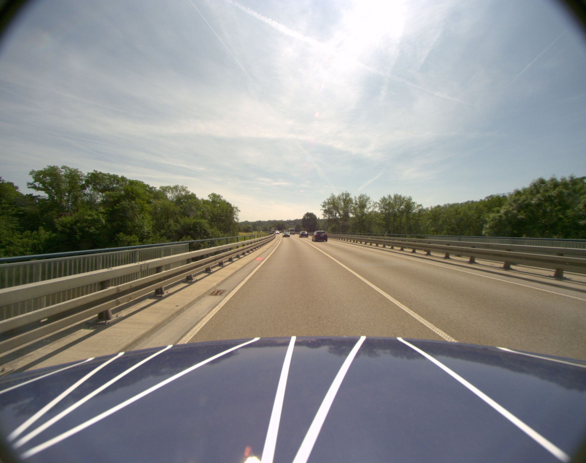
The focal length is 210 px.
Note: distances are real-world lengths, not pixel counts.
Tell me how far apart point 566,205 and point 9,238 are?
83901mm

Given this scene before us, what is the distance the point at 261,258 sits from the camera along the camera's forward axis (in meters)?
12.8

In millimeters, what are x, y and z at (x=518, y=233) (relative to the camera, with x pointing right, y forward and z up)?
(25372, 23322, 19)

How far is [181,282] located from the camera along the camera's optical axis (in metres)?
4.98

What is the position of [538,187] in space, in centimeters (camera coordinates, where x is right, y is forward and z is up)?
(2826, 2380, 534)

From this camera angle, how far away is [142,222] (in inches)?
1889

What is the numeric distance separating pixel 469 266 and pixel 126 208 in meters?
59.7

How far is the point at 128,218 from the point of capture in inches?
2101

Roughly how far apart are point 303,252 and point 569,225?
1052 inches

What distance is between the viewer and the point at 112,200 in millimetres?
47051

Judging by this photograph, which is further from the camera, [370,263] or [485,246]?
[370,263]

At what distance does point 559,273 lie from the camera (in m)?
5.31

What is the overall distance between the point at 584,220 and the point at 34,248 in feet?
275

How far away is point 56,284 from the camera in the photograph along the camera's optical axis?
340 cm

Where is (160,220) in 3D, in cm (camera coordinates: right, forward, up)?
(-4605, 7098, 451)

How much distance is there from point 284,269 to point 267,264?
1.82 metres

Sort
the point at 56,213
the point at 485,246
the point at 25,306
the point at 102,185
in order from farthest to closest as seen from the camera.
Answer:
the point at 102,185
the point at 56,213
the point at 485,246
the point at 25,306

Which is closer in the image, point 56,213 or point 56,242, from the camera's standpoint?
point 56,242

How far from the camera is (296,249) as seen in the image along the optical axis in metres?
17.9

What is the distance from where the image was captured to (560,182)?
21.9 m

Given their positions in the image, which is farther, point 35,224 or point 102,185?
point 102,185

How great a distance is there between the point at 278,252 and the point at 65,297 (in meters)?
13.5

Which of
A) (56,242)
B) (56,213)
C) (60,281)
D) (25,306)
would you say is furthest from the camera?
(56,213)
